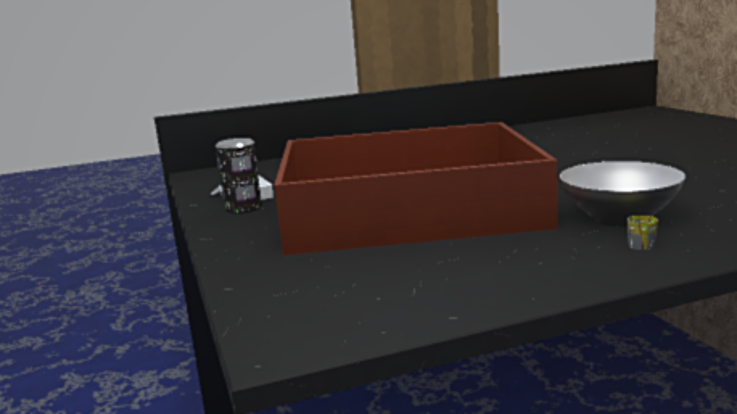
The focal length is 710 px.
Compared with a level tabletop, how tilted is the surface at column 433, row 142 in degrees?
90
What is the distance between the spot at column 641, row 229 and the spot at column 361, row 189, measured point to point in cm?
38.1
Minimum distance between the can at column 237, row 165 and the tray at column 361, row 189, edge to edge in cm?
5.4
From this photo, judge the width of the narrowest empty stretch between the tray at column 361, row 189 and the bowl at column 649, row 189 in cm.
1.3
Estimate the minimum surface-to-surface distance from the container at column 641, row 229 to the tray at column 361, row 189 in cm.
11.2
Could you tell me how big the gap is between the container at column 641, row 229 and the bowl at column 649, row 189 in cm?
2.2
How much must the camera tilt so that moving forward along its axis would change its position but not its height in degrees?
16
